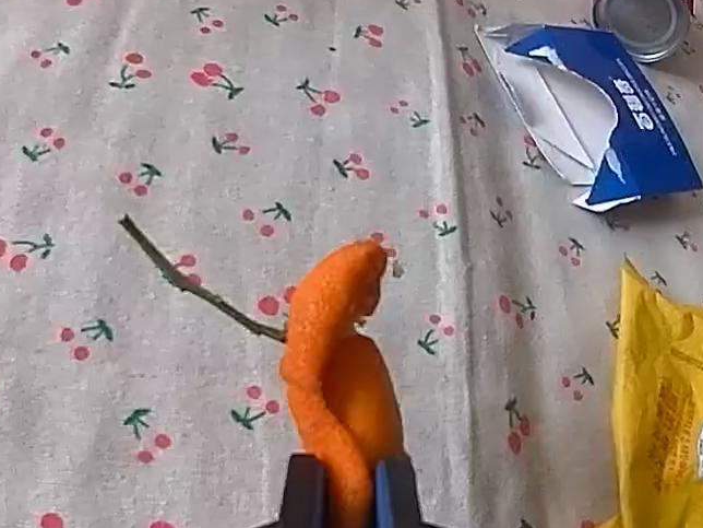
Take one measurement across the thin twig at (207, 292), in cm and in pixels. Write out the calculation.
Real size ≈ 5.1 cm
Edges: (128, 234), (269, 338)
Apparent size = sqrt((269 - 128)^2 + (338 - 234)^2) = 175 px
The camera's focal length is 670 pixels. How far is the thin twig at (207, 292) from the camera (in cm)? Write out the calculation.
Depth = focal length * real size / apparent size = 670 * 5.1 / 175 = 19.5 cm
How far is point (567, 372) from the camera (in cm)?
21.8
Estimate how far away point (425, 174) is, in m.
0.23
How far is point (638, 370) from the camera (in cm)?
20.9
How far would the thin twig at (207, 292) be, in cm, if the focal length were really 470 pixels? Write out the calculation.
Depth = focal length * real size / apparent size = 470 * 5.1 / 175 = 13.7 cm
